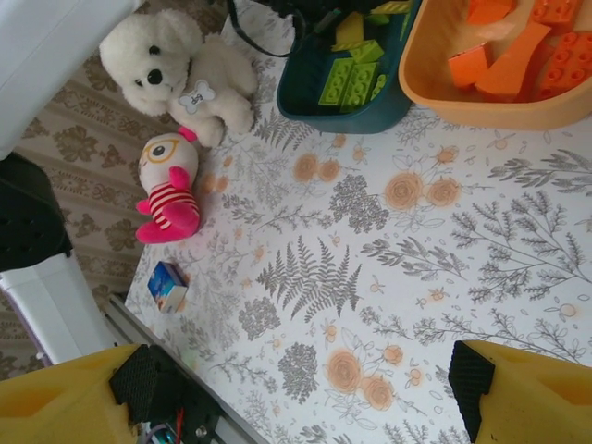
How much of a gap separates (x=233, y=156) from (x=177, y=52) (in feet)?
0.56

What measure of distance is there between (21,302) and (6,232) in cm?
8.3

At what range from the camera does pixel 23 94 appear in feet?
0.81

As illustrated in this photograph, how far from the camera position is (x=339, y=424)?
353 millimetres

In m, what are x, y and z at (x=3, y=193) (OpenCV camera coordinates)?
(-0.208, -0.020, 0.251)

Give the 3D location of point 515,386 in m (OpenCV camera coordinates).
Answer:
(0.041, 0.031, 0.068)

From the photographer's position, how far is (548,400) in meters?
0.06

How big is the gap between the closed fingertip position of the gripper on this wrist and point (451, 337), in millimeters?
260

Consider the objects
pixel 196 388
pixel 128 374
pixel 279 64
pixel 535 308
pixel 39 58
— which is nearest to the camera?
pixel 128 374

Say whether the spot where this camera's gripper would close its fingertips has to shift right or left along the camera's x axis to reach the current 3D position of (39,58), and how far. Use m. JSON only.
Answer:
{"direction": "left", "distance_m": 0.177}

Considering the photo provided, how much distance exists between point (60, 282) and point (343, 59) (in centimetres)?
40.4

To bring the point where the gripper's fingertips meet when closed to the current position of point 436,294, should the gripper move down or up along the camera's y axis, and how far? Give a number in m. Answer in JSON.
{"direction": "down", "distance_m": 0.031}

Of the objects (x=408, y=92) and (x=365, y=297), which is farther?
(x=365, y=297)

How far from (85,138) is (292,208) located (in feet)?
1.47

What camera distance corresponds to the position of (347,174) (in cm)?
42.8

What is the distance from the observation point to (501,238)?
303mm

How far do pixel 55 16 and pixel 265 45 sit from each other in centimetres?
42.4

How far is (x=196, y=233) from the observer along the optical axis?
1.972 feet

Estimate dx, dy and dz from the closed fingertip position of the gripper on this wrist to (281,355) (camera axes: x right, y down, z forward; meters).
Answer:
(-0.021, 0.121, 0.328)

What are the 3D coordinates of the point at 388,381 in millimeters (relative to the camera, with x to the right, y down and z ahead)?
(84, 148, 333)

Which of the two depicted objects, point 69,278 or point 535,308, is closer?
point 535,308

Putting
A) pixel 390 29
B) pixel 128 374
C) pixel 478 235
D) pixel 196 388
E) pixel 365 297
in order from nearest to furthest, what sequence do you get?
pixel 128 374 → pixel 478 235 → pixel 365 297 → pixel 390 29 → pixel 196 388

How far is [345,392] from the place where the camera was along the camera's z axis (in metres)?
0.36

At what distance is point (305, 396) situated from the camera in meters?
0.39

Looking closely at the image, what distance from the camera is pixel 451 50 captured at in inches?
14.56

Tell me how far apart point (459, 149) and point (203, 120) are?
41.3 centimetres

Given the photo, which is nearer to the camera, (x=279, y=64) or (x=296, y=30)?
(x=296, y=30)
